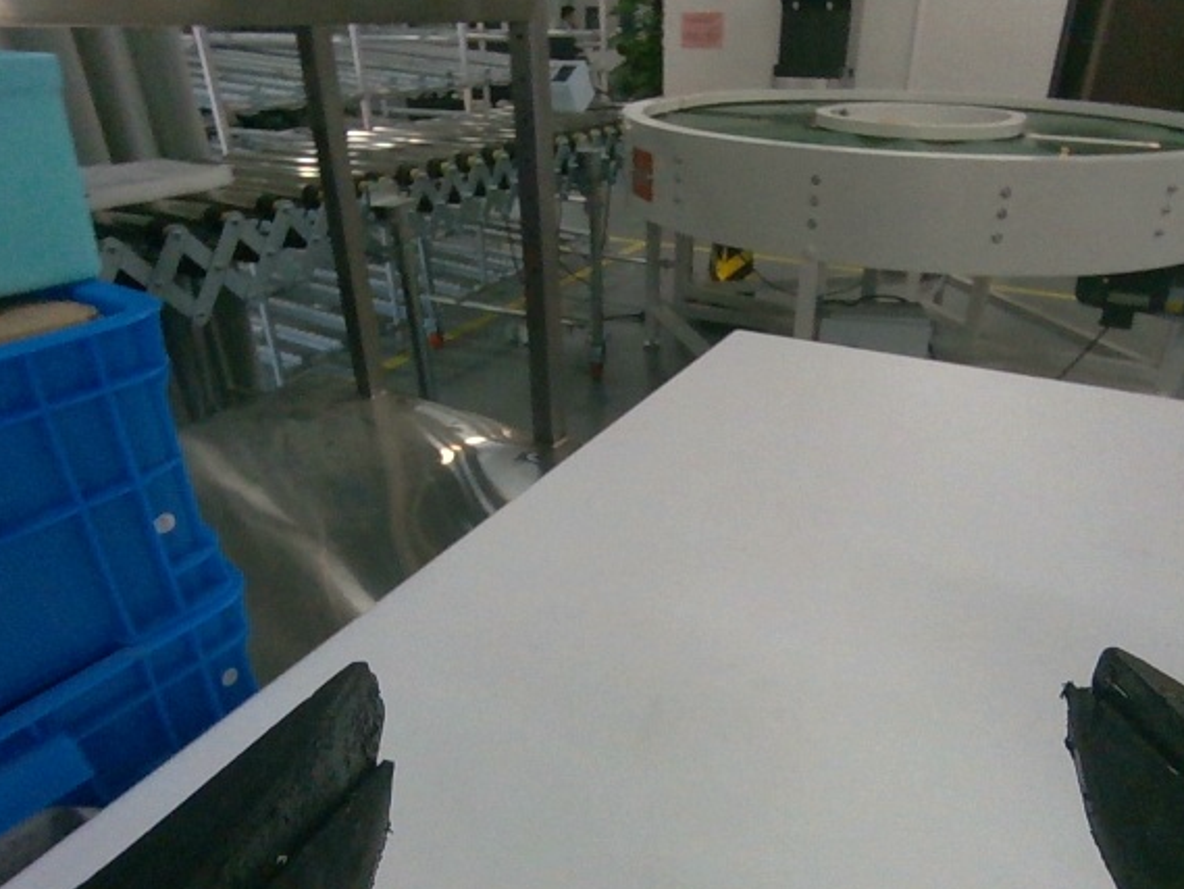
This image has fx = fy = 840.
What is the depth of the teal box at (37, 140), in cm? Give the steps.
Physical span ~ 10.7 cm
Endpoints: (37, 53), (37, 290)
Span in the image = 290 - 53 = 237 px
Distance = focal length * physical span / span in the image = 840 * 10.7 / 237 = 37.9 cm
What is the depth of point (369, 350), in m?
1.436
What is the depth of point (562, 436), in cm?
133.1
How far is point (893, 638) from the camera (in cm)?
50.7
